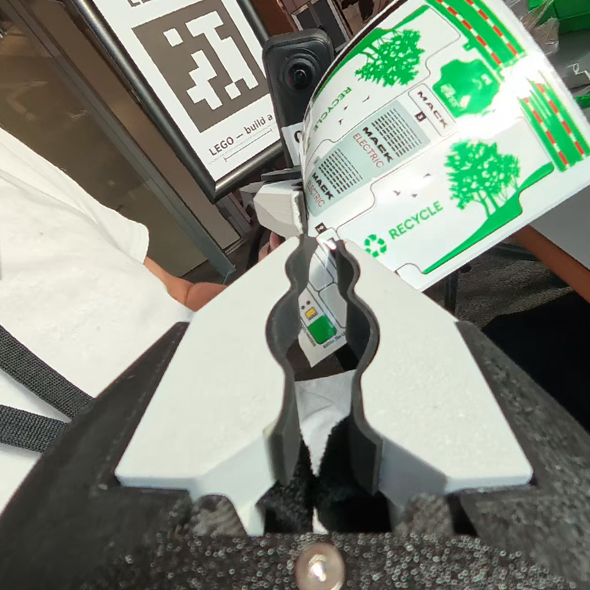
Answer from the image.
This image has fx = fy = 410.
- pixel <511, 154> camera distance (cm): 12.9
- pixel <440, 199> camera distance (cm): 13.6
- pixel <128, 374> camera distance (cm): 8.5
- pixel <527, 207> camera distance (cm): 13.2
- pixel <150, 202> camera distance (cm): 344.7
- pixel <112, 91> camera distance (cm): 329.2
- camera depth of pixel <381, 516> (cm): 19.1
